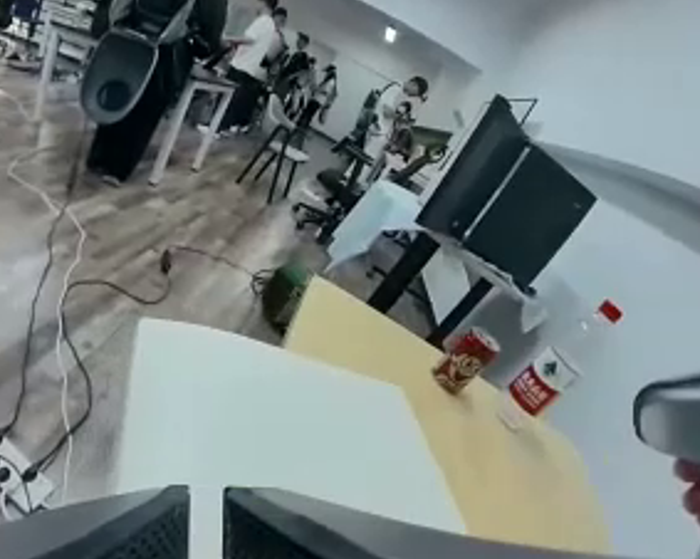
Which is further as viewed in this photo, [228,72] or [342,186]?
[228,72]

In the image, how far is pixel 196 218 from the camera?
2120 mm

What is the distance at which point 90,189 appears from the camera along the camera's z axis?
1.685 m

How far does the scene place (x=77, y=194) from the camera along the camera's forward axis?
1.583 m

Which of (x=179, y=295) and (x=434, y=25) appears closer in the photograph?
(x=179, y=295)

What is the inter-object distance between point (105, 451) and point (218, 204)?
201.4cm

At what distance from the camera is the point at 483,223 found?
1565 mm

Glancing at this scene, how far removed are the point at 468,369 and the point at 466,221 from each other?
1082 millimetres

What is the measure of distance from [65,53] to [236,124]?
8.715 feet

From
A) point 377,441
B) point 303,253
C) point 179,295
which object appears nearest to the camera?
point 377,441

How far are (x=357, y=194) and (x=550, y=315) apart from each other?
1.657 meters

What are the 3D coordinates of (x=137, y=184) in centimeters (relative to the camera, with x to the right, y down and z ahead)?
(-127.4, -62.5, 203.3)

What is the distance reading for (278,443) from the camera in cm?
21.8

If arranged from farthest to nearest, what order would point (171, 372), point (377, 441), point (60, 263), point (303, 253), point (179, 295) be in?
point (303, 253) > point (179, 295) > point (60, 263) > point (377, 441) > point (171, 372)

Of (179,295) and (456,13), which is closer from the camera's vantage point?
(179,295)

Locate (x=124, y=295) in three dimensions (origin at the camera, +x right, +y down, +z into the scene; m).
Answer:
(-0.852, 0.056, 1.258)

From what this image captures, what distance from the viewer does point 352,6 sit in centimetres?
445.9

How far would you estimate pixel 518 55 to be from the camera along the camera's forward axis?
3.779m

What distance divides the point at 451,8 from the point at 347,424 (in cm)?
486.0

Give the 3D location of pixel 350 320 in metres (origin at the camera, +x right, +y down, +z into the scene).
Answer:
(0.001, 0.058, 0.551)

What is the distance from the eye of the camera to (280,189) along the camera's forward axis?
3584 mm

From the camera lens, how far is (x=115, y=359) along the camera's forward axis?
100.5 centimetres

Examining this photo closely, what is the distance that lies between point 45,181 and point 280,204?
1.988 m
